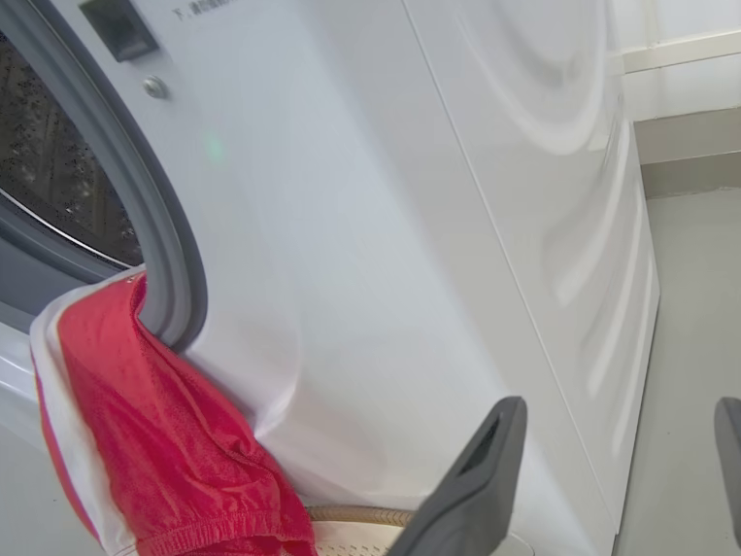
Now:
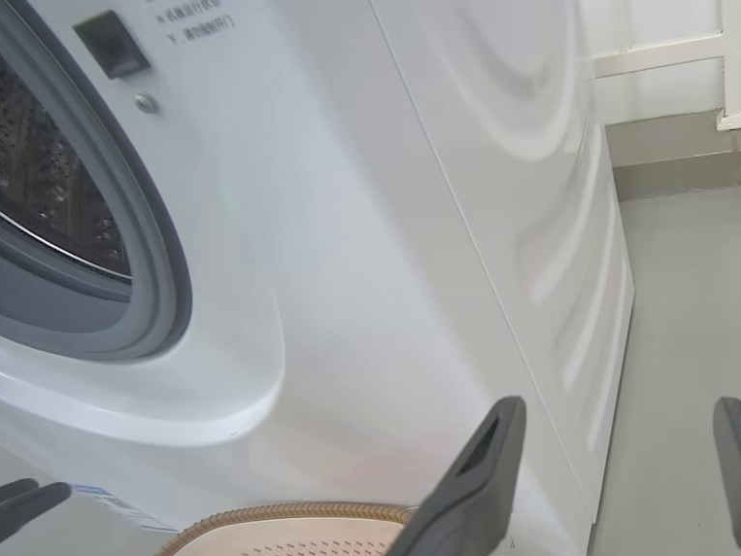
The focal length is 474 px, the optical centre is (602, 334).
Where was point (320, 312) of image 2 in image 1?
[337, 311]
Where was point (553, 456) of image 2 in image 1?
[577, 464]
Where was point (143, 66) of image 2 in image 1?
[152, 48]
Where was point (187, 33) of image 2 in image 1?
[194, 7]
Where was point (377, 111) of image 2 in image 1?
[397, 94]
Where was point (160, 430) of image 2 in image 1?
hidden
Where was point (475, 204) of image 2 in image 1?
[500, 198]
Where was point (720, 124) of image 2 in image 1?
out of view
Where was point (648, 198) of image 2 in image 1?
[675, 196]
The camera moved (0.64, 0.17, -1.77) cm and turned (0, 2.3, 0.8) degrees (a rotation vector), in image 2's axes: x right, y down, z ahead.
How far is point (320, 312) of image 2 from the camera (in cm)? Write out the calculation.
Same point in image 1: (337, 311)
Lens distortion: small
With the camera's turn undone = (337, 311) rotated by (0, -2.3, -0.8) degrees = (311, 314)
Shift in x = 311 - 320 = -9 px, too small to triangulate
Depth ≈ 23.6 cm
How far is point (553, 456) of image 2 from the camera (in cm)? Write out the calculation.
Same point in image 1: (577, 464)
Lens distortion: small
With the camera's turn undone = (577, 464) rotated by (0, -2.3, -0.8) degrees = (560, 465)
Shift in y = 465 - 456 = 9 px, too small to triangulate
Depth ≈ 35.7 cm
